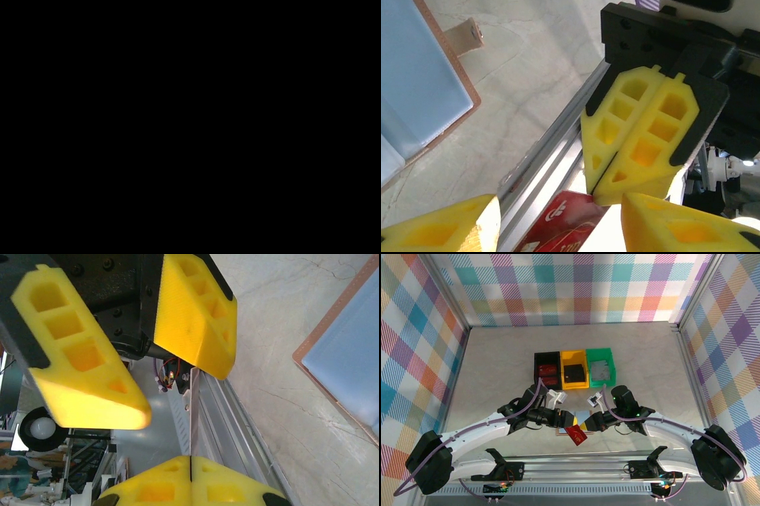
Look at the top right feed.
<question>How far sideways must you move the gripper to be aligned with the card holder seen at (400, 79) in cm?</question>
<answer>left by 10.0 centimetres</answer>
<question>Determine, in the wrist camera frame, whether the TCP must shift up or down to point straight at the card holder seen at (400, 79).</question>
<answer>up</answer>
<question>In gripper-forward terms, how far away is the card holder seen at (400, 79) from the tips in cm?</question>
<answer>about 8.8 centimetres</answer>
